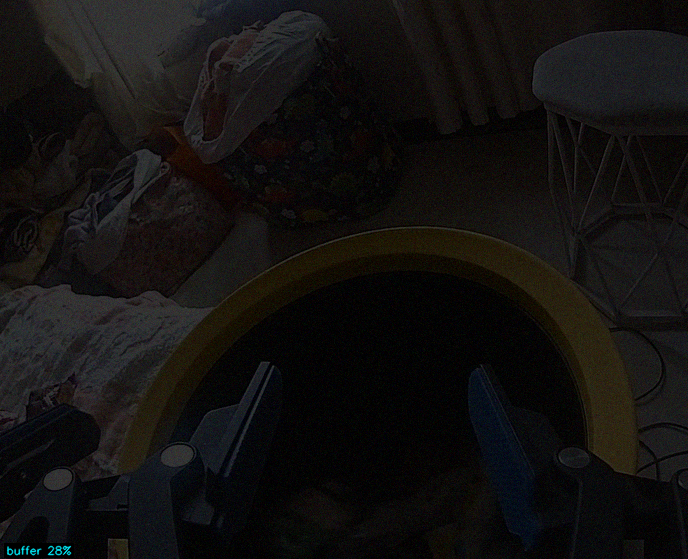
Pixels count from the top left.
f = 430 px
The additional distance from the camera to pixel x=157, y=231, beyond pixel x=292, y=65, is 41 cm.
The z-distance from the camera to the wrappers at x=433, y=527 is 30 cm.
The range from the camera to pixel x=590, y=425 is 14 cm.
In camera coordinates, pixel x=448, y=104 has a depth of 109 cm.
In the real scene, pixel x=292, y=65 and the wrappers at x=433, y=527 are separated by 100 cm, point to point.
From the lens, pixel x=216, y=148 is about 105 cm away.
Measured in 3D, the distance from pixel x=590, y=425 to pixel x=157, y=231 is 144 cm.
